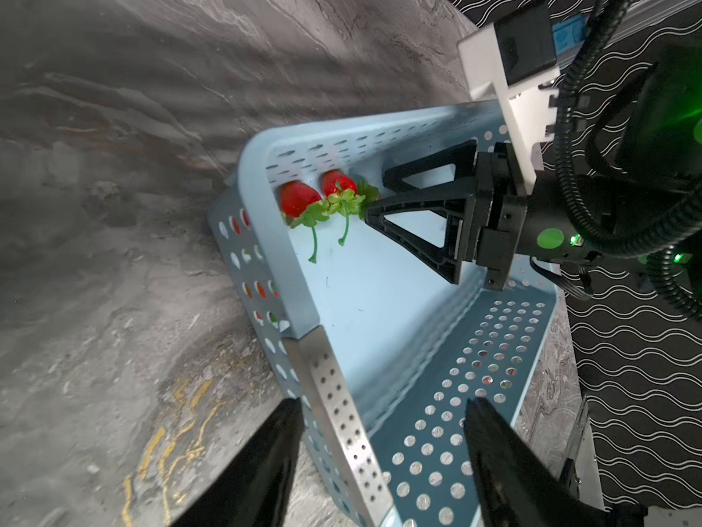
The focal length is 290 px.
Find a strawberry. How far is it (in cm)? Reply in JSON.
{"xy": [304, 205], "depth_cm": 18.0}
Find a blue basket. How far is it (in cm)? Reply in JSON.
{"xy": [433, 343], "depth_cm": 29.2}
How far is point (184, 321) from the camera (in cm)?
14.6
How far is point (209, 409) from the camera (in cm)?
14.9
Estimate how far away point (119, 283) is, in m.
0.130
